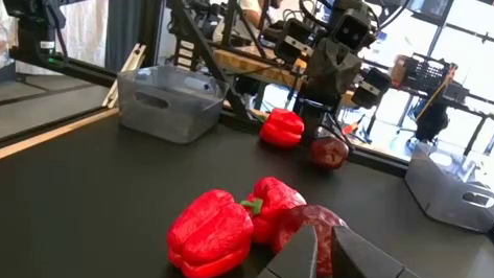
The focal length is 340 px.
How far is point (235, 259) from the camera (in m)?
0.325
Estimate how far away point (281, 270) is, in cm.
7.5
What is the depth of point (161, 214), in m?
0.385
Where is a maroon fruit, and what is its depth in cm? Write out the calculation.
Position in the image: (328, 153)
Opposite edges: (310, 153), (347, 153)
Apparent span = 347 - 310 = 37 px
Real span ≈ 6.8 cm
Depth = focal length · real span / apparent span = 340 · 6.8 / 37 = 62.5 cm
